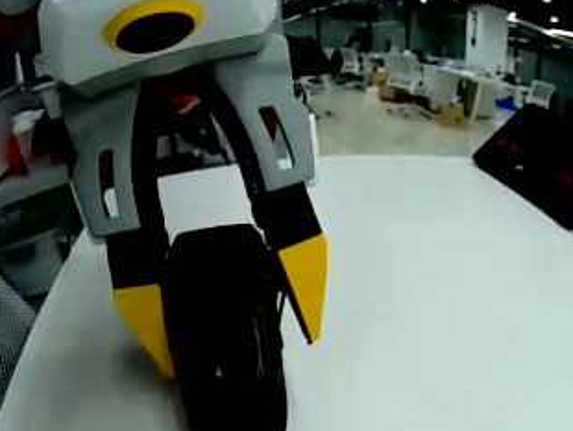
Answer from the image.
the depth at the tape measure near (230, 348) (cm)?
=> roughly 13.8 centimetres
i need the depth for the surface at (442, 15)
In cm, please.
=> roughly 469.2 centimetres
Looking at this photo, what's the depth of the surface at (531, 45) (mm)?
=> roughly 4178 millimetres
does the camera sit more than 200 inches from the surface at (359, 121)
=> no
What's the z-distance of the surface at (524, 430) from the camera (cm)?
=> roughly 15.4 centimetres
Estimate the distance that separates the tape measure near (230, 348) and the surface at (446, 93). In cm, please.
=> roughly 412.2 centimetres
